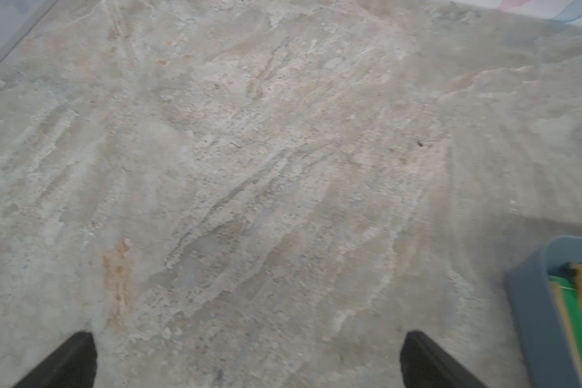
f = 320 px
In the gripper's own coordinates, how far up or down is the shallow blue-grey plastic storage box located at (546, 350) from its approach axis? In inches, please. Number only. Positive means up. -3.5
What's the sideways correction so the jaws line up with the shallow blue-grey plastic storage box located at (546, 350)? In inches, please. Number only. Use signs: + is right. +6.7
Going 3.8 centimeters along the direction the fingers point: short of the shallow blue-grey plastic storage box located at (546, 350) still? Yes
